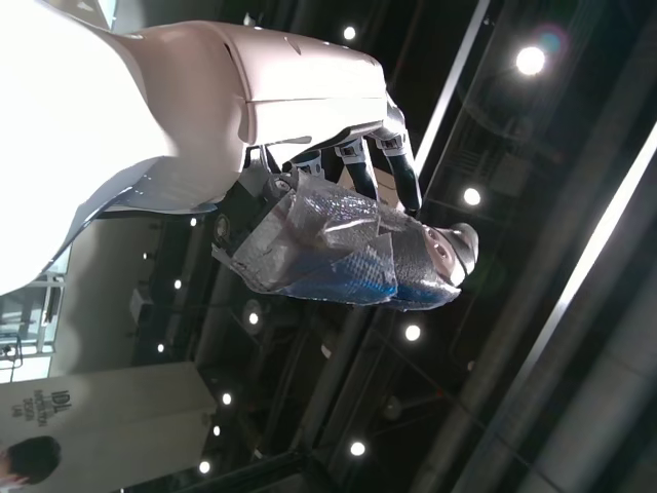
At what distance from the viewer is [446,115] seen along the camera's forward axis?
26.76 inches

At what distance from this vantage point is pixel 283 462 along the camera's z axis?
2.777 feet

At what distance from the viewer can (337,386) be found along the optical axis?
0.830 m
